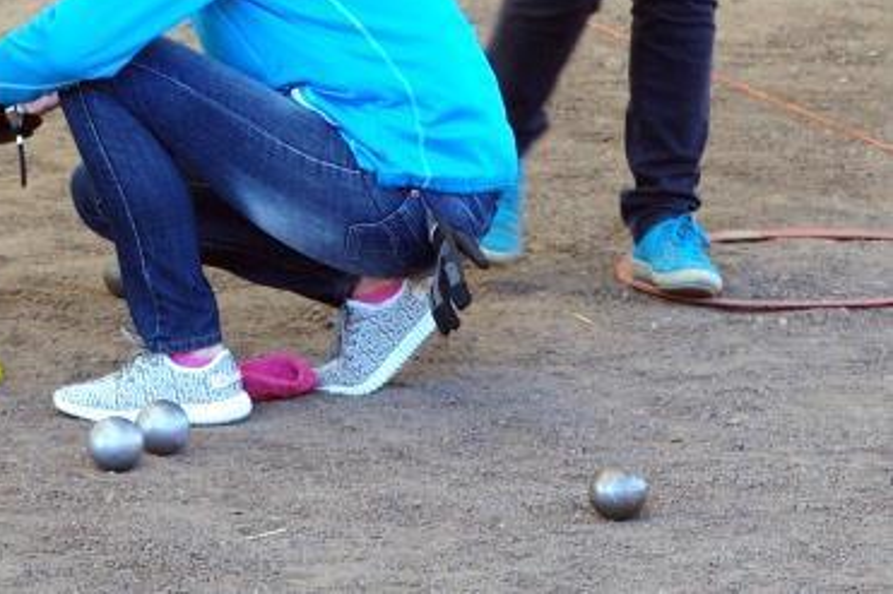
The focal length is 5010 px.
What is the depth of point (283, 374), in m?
7.13
